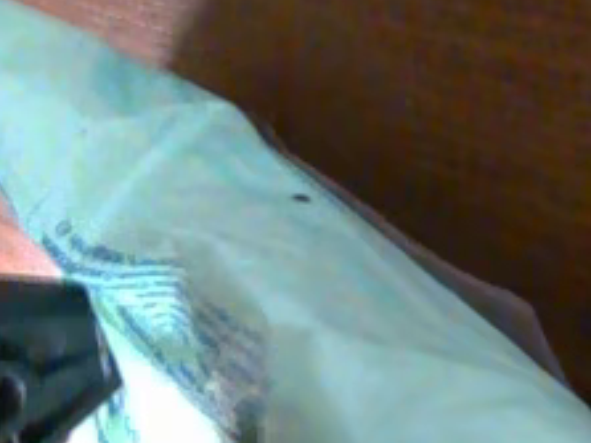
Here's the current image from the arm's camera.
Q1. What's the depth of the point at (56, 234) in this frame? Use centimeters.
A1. 10.4cm

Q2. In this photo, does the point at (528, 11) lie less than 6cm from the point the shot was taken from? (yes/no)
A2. no

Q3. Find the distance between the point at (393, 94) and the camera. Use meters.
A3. 0.103m

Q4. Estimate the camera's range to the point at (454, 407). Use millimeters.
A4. 74mm

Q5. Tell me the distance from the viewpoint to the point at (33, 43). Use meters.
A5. 0.111m

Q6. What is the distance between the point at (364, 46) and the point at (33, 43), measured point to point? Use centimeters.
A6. 4.2cm

